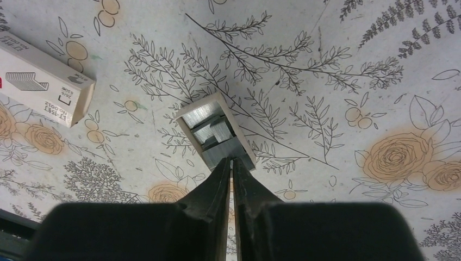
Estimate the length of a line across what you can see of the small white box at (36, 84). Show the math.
Real size: about 3.3 cm
Edge pixels: (25, 105), (51, 57)
Size in pixels = sqrt((51 - 25)^2 + (105 - 57)^2) = 55 px
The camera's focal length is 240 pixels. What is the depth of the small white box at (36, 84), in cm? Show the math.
Depth = focal length * real size / size in pixels = 240 * 3.3 / 55 = 14.4 cm
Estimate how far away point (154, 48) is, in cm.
13.3
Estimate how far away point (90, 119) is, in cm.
16.3
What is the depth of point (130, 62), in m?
0.14
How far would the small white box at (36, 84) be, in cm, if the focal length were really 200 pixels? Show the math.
Depth = focal length * real size / size in pixels = 200 * 3.3 / 55 = 12.0 cm
